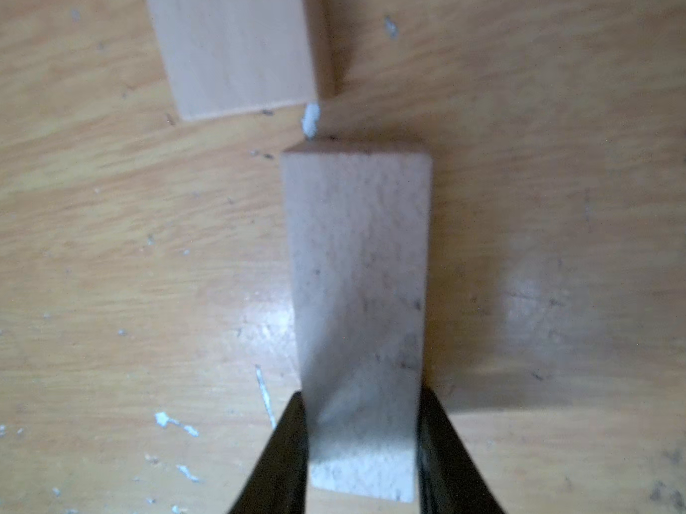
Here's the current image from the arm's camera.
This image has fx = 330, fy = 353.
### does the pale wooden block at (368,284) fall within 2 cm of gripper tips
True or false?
false

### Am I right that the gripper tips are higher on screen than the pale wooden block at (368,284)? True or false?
false

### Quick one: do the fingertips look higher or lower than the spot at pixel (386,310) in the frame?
lower

